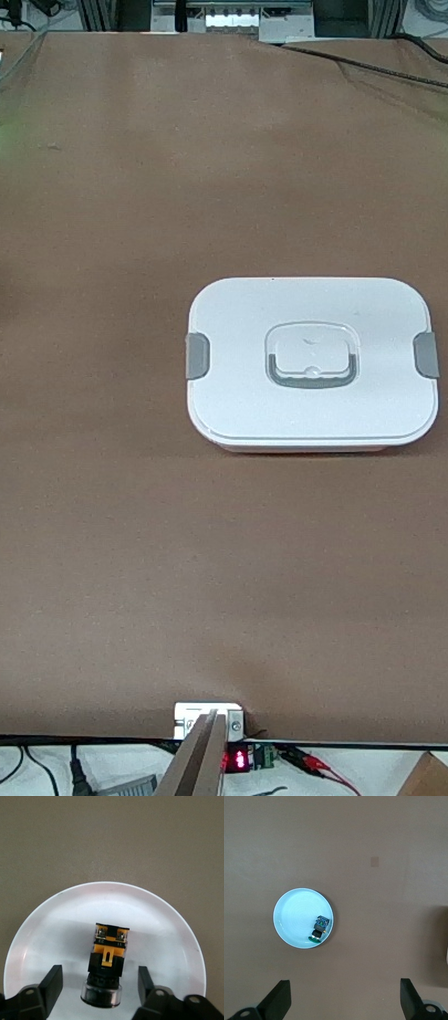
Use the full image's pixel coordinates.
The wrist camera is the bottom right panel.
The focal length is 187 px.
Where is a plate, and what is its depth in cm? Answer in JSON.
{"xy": [292, 910], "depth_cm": 57.6}
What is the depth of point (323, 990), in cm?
59.8
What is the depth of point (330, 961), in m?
0.588
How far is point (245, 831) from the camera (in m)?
0.561
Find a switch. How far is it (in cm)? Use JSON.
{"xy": [319, 928], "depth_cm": 54.5}
